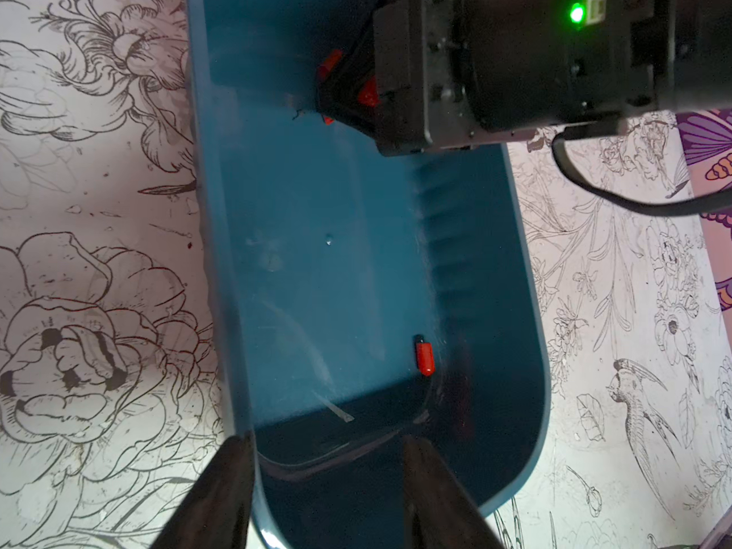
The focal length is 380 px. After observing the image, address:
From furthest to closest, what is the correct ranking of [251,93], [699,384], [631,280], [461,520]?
[699,384]
[631,280]
[251,93]
[461,520]

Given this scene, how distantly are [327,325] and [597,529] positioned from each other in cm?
28.9

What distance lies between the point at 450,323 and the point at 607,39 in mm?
160

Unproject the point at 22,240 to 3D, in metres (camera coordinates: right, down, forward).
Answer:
(-0.132, -0.012, 0.134)

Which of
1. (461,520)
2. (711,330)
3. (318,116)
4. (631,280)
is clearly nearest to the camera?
(461,520)

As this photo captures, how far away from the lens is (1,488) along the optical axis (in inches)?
4.97

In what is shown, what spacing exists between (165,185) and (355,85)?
0.318 feet

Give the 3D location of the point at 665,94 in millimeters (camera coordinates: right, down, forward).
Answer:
(76, -44, 103)

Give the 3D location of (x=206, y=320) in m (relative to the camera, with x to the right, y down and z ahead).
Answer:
(-0.075, 0.020, 0.172)

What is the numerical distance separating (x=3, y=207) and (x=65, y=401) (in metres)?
0.073

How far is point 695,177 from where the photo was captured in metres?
0.607

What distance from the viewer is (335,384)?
204 millimetres

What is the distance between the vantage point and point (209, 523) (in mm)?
66

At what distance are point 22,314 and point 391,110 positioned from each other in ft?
0.500

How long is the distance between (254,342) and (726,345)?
2.136ft

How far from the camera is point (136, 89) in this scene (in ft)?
0.531

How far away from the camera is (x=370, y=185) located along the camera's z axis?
230 millimetres

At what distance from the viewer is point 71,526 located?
0.137 m

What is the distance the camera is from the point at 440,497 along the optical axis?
0.258ft

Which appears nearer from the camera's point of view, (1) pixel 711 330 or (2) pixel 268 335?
(2) pixel 268 335

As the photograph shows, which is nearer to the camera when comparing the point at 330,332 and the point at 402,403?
the point at 330,332

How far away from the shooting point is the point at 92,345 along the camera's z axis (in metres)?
0.145

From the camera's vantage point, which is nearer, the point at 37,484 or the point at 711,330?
the point at 37,484
